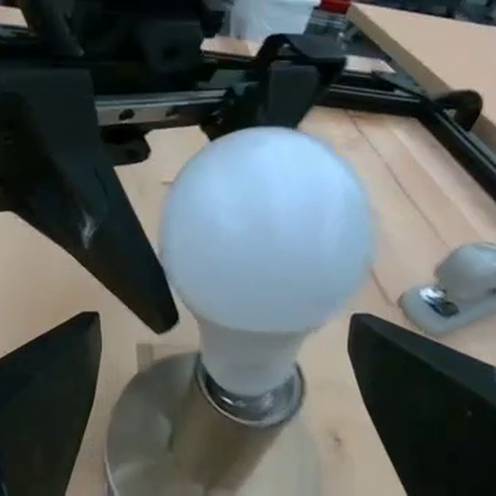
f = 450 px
How far off are the gripper fingertips from the bulb?
About 3.0 cm
